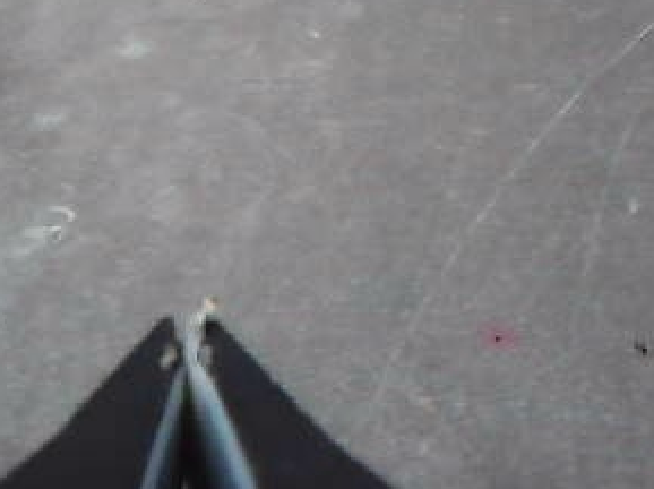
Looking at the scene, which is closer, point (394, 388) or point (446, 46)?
point (394, 388)

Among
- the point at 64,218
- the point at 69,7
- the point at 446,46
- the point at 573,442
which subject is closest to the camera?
the point at 573,442

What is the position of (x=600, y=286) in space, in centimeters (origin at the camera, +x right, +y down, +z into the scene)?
(7.9, 1.1, 31.4)

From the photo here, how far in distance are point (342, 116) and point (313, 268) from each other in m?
0.091

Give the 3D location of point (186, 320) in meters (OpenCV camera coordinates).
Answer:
(-0.043, 0.024, 0.315)

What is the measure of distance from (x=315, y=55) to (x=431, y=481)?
226 mm

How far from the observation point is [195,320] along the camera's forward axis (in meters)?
0.315

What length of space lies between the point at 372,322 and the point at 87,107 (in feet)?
0.596

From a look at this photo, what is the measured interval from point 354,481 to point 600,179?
278 mm

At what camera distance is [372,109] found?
0.400 metres

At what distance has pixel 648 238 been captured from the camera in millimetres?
328

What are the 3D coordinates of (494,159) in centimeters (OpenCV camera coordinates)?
(5.8, -3.0, 36.7)

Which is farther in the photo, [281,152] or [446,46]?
[446,46]

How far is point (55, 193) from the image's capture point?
0.377m

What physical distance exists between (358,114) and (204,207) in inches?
3.07

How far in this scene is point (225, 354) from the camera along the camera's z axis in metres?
0.122

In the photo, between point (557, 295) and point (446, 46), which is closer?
point (557, 295)

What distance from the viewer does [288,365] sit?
0.298 meters

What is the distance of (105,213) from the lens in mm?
363

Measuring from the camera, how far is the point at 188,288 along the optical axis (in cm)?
32.7

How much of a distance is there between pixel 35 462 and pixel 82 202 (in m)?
0.289

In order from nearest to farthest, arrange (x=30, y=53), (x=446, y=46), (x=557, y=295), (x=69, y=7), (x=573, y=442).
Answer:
1. (x=573, y=442)
2. (x=557, y=295)
3. (x=446, y=46)
4. (x=30, y=53)
5. (x=69, y=7)

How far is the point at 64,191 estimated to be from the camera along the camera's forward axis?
14.81 inches
